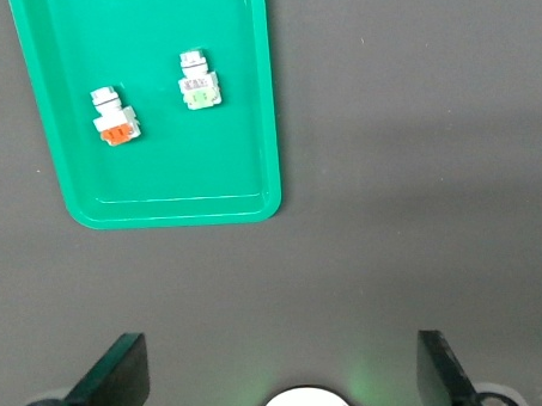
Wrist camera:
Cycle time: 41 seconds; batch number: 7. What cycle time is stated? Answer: The stated cycle time is 41 seconds.
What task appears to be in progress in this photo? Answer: The robot appears to be handling small white parts that lie in a tray.
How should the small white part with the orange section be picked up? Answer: Gently, by the sides of its white body.
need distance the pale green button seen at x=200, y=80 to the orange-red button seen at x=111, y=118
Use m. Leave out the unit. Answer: 0.112
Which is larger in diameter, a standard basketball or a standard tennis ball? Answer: A standard basketball.
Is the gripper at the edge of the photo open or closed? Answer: The gripper is open, as its two fingers are well apart.
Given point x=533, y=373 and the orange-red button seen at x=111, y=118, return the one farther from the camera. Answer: point x=533, y=373
